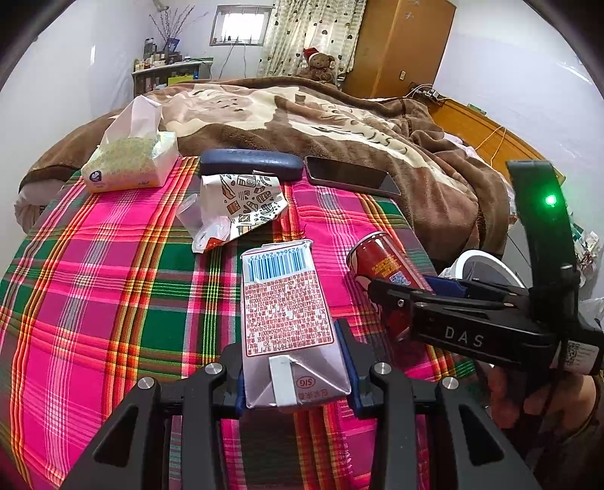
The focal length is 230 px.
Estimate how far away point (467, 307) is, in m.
0.100
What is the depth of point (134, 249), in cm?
18.6
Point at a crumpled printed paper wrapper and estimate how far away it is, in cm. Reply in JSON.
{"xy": [241, 203], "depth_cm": 22.6}
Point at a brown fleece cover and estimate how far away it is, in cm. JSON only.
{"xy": [339, 120], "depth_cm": 74.4}
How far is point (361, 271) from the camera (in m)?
0.184
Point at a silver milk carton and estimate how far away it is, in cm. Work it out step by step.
Location: (288, 320)
Endpoints: (241, 330), (332, 318)
Size in the image = √((332 − 241)² + (330 − 318)²) = 92 px
Real size ≈ 3.8 cm
Distance = focal length × real size / size in the image = 230 × 3.8 / 92 = 9.5 cm
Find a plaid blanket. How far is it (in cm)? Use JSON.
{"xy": [113, 301], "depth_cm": 14.8}
